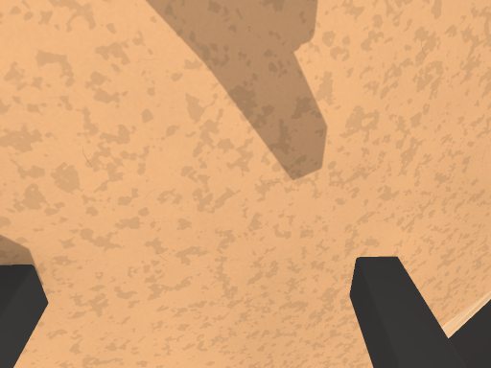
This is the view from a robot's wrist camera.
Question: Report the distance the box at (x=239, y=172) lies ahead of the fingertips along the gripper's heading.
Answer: around 1.8cm

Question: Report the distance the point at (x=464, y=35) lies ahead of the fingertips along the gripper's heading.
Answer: around 3.5cm

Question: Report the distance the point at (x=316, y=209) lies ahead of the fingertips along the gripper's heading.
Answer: around 2.5cm

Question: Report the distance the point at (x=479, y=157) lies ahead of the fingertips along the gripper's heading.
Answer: around 4.3cm

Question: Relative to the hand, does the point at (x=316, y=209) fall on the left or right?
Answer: right

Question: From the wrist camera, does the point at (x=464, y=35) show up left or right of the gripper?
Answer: right

